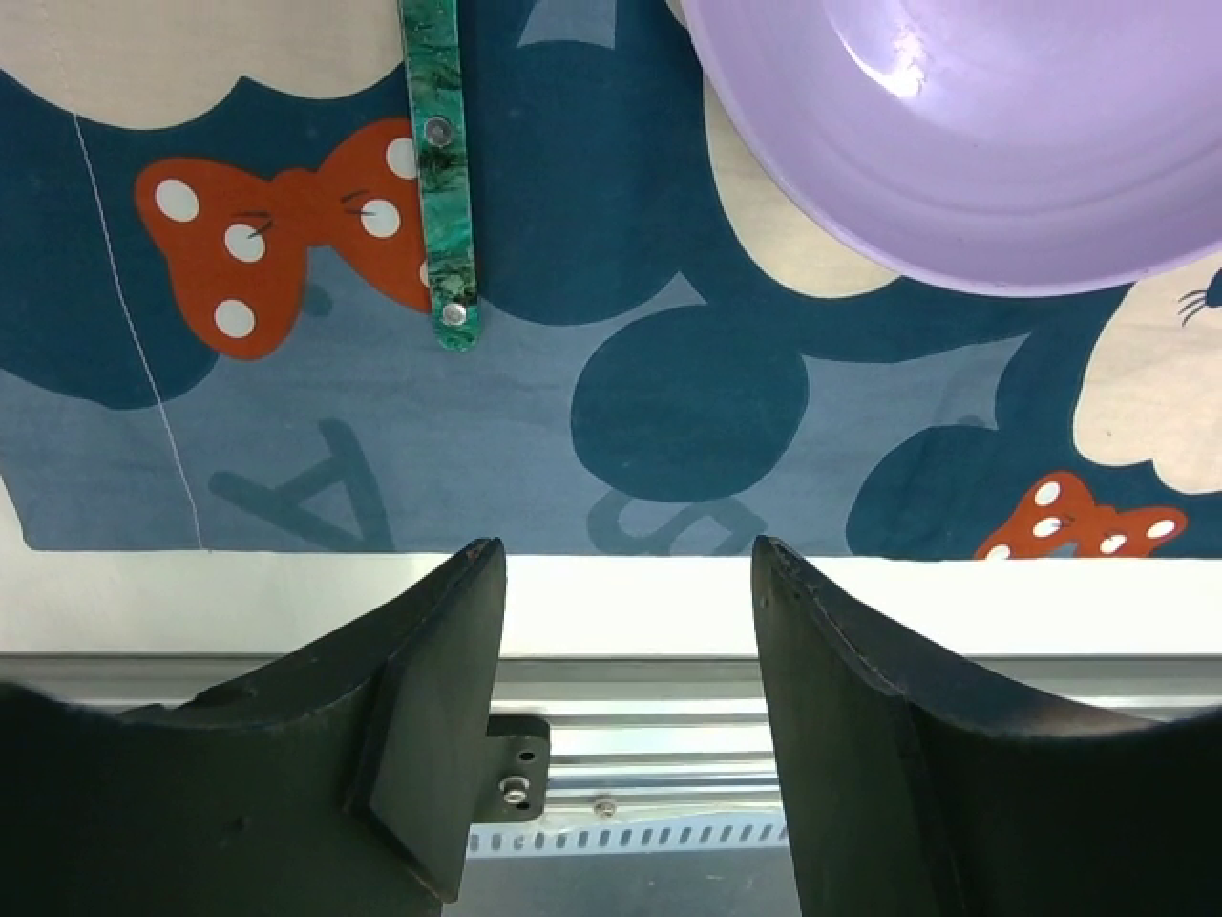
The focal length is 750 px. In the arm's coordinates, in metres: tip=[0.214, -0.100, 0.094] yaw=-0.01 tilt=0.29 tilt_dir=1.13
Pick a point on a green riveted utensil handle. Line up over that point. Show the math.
Green riveted utensil handle: at (434, 71)
Going straight down, the gripper lands at: (593, 367)
Gap right in the image: about -0.032 m
Gap up in the image: about 0.080 m
Image right, in the arm's axes = (cos(yaw), sin(yaw)) = (cos(-0.01), sin(-0.01)) = (1.000, -0.010)
Image up, in the arm's axes = (-sin(yaw), cos(yaw)) = (0.010, 1.000)
Move = gap right * image right + gap up * image up = -0.032 * (1.000, -0.010) + 0.080 * (0.010, 1.000) = (-0.031, 0.080) m
Target = tip + move = (0.214, -0.100) + (-0.031, 0.080) = (0.183, -0.020) m
Distance to move = sqrt((-0.031)^2 + 0.080^2) = 0.086 m
Already lined up (within 0.02 m)? 0.086 >= 0.02, so no
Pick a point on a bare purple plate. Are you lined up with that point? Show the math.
Bare purple plate: at (1003, 148)
Going straight down, the gripper lands at: (593, 367)
Gap right in the image: about 0.103 m
Gap up in the image: about 0.059 m
Image right, in the arm's axes = (cos(yaw), sin(yaw)) = (cos(-0.01), sin(-0.01)) = (1.000, -0.010)
Image up, in the arm's axes = (-sin(yaw), cos(yaw)) = (0.010, 1.000)
Move = gap right * image right + gap up * image up = 0.103 * (1.000, -0.010) + 0.059 * (0.010, 1.000) = (0.104, 0.058) m
Target = tip + move = (0.214, -0.100) + (0.104, 0.058) = (0.318, -0.042) m
Distance to move = sqrt(0.104^2 + 0.058^2) = 0.119 m
Lined up (within 0.02 m)? 0.119 >= 0.02, so no
